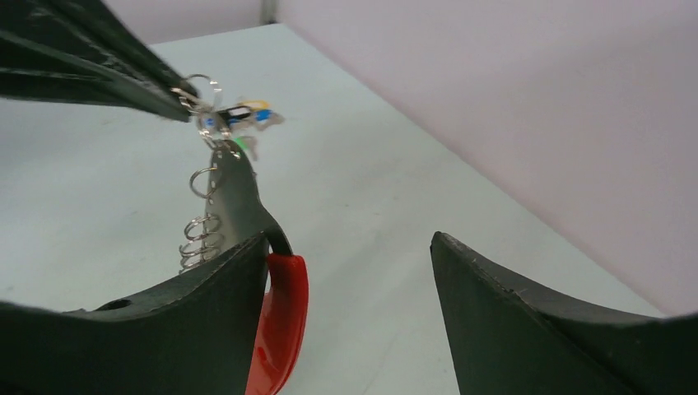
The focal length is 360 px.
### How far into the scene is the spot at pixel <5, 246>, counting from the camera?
Roughly 36.4 cm.

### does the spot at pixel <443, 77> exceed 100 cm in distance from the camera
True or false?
False.

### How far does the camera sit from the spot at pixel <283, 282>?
13.6 cm, roughly.

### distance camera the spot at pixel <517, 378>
Looks like 7.3 cm.

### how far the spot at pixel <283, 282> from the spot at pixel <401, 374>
About 30.9 cm apart.

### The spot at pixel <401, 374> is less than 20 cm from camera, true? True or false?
False.

